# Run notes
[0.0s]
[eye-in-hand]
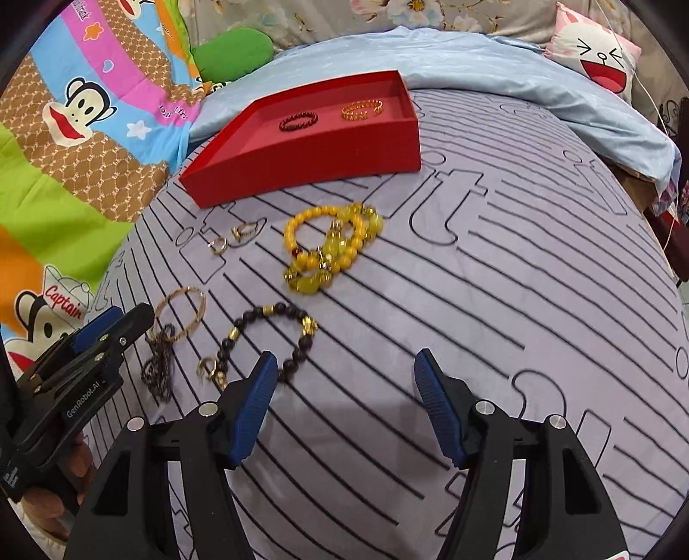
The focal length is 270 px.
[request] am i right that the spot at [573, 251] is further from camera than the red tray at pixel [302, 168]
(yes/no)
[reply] No
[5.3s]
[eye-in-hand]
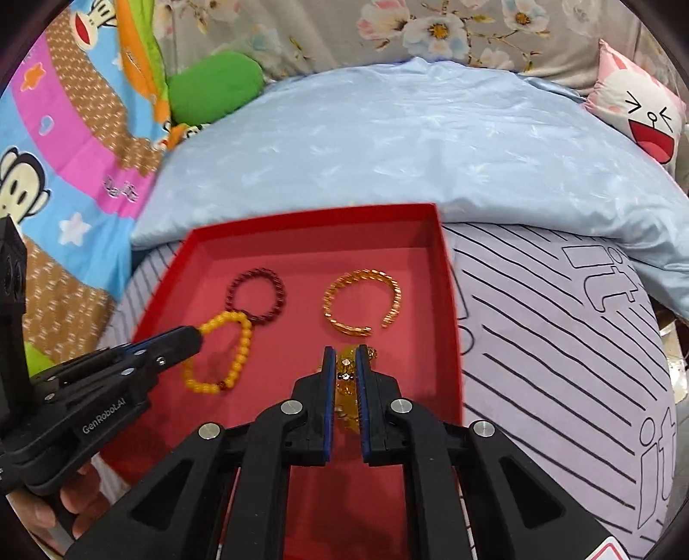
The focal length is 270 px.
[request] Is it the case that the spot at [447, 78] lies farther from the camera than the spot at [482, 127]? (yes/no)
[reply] Yes
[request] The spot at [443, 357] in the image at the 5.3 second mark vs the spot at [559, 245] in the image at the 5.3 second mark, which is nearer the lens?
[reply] The spot at [443, 357] in the image at the 5.3 second mark
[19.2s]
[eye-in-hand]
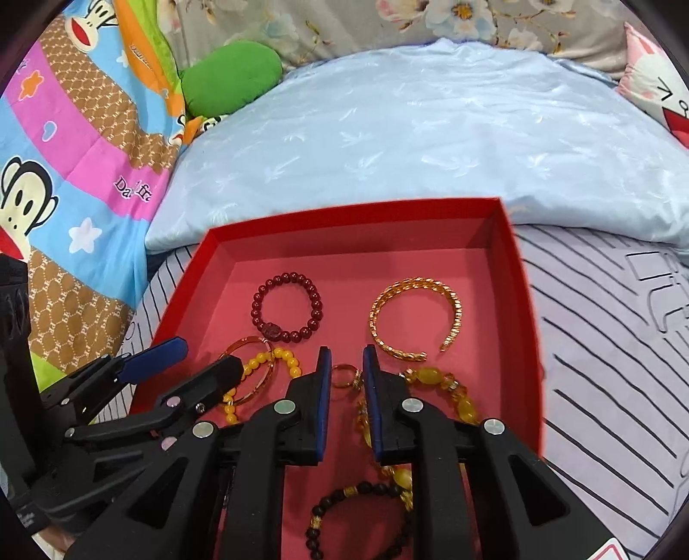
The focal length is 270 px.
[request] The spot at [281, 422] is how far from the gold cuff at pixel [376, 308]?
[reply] 11.6 cm
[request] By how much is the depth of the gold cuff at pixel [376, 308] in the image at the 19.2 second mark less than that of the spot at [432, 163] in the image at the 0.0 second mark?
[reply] 3.9 cm
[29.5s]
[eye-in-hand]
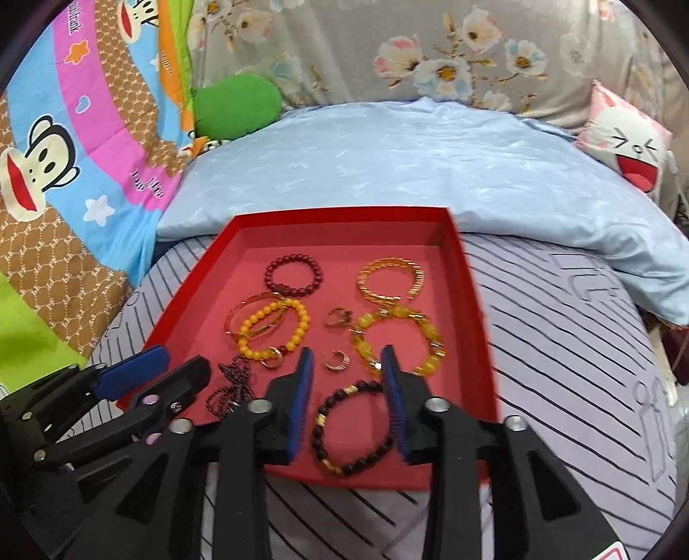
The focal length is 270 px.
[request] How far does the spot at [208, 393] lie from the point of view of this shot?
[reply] 18.1 cm
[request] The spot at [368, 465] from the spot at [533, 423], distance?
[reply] 11.7 cm
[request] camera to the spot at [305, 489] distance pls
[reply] 12.9 cm
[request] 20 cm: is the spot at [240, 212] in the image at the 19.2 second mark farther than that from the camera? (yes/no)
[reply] Yes
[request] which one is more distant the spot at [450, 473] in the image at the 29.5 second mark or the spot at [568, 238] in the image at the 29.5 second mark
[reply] The spot at [568, 238] in the image at the 29.5 second mark
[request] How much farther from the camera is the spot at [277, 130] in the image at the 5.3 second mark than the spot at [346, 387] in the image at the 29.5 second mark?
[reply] 23.3 cm
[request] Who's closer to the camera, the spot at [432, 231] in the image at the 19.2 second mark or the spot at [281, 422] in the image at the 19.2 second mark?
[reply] The spot at [281, 422] in the image at the 19.2 second mark
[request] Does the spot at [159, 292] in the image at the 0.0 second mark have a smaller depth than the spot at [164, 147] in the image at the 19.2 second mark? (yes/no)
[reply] Yes
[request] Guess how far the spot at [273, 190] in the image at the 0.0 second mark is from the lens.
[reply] 24.2 cm
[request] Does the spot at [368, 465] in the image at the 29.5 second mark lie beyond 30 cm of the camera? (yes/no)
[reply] No
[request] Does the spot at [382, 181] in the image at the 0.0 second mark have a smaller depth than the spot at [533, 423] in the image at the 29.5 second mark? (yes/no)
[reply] No
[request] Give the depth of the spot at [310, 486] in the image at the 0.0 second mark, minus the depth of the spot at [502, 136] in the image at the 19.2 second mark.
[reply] -9.7 cm
